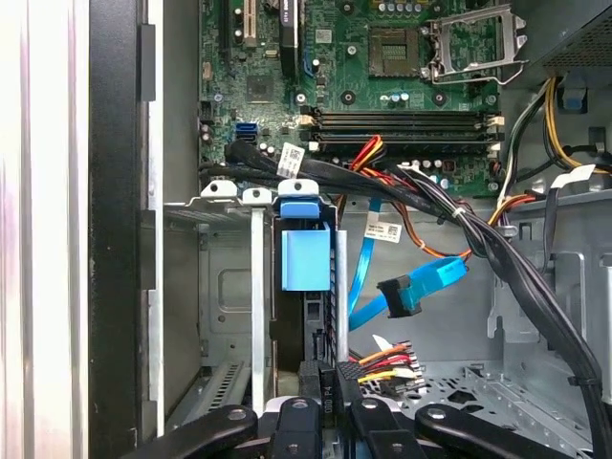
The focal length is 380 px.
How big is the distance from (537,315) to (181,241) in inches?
8.77

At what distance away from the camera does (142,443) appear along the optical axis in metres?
0.147

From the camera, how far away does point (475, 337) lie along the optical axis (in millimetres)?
324

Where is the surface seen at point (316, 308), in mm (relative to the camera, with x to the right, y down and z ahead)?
(6, 33, 170)

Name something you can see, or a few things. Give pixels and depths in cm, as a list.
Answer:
- disk (306, 259): 16.5 cm
- motherboard (382, 56): 31.0 cm

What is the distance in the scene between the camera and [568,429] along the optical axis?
224 mm

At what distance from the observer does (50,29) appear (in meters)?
0.322

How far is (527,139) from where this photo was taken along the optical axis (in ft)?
1.047

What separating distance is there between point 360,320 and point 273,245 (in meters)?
0.085

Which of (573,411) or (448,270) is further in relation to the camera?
(573,411)

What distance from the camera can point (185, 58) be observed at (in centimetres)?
26.4

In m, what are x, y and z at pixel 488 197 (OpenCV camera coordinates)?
(0.154, -0.030, 0.315)

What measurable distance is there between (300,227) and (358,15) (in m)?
0.232

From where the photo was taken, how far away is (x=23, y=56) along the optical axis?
0.320 m

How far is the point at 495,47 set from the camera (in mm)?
305

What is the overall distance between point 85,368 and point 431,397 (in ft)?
0.922

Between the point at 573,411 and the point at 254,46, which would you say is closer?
the point at 573,411
